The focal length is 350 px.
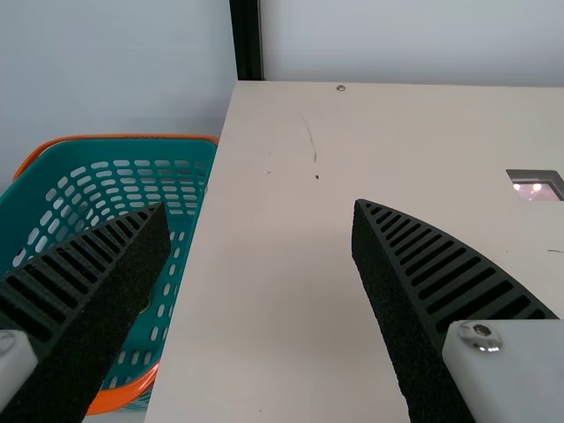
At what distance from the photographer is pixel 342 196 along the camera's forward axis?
1.258ft

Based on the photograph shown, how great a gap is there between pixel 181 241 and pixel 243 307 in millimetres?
356

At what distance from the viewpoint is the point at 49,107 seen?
0.63m

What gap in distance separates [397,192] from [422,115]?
16.5 cm

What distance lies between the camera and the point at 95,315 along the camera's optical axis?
0.09 m

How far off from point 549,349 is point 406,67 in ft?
1.92

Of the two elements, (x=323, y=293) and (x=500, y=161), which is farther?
(x=500, y=161)

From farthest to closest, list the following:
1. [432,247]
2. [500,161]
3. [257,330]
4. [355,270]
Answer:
1. [500,161]
2. [355,270]
3. [257,330]
4. [432,247]

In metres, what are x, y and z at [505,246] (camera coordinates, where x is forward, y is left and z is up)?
(0.344, -0.226, -0.041)

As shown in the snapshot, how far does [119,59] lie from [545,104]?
0.67m

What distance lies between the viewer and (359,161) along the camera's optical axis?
422 mm

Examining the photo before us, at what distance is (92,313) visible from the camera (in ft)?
0.28

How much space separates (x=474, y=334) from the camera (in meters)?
0.07

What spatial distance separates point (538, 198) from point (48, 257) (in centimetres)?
46.1

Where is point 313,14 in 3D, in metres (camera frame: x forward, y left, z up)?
(0.509, -0.046, 0.286)

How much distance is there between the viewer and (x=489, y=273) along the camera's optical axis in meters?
0.09

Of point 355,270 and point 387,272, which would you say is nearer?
point 387,272

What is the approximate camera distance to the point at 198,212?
375mm

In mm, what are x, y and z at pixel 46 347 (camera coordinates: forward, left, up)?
(70, 49, -29)

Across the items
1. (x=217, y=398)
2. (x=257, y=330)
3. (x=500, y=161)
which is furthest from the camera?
(x=500, y=161)

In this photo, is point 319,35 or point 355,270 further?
point 319,35

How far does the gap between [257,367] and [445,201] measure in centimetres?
26.6

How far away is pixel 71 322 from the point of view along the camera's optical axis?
77 millimetres
